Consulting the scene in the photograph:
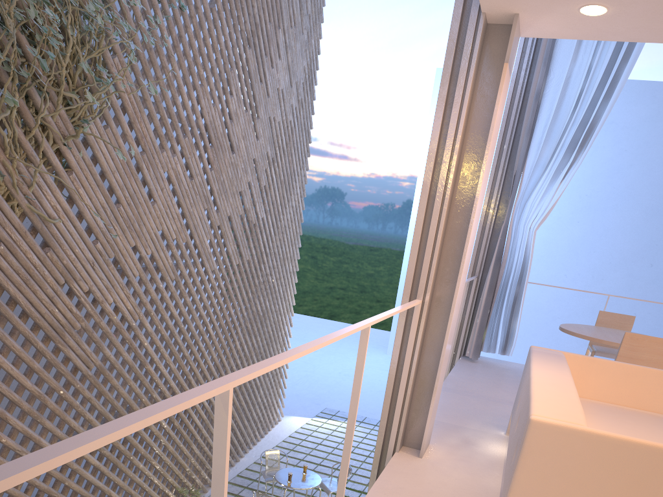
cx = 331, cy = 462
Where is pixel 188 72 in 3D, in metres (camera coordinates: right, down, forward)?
(-0.77, -2.10, 2.86)

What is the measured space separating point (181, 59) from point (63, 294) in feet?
4.77

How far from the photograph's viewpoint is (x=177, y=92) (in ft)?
9.18

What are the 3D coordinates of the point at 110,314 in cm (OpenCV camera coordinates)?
(-105, -71, 254)

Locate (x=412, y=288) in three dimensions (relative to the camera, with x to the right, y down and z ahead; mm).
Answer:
(242, -518, 1584)

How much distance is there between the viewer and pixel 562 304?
8648 millimetres

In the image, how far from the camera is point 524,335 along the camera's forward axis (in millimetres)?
9000

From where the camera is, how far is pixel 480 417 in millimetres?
2244

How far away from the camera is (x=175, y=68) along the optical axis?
2.64 m

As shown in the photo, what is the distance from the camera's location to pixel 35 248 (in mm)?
2011

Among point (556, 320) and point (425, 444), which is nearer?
point (425, 444)

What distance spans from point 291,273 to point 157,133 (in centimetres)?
261

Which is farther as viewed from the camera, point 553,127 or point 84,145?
point 553,127

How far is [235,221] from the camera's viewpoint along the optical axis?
370 centimetres

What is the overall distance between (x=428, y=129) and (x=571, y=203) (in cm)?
251

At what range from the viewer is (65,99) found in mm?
2021

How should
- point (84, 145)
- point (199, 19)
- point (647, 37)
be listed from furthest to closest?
point (199, 19), point (84, 145), point (647, 37)

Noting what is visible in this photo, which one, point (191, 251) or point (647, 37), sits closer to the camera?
point (647, 37)

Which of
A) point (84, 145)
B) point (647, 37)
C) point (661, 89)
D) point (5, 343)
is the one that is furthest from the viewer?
point (661, 89)

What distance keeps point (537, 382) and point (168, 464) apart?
2.64 meters

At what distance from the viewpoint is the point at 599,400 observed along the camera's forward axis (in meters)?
1.92

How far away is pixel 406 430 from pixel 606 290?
8169 millimetres

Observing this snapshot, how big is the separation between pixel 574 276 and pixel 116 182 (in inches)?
312
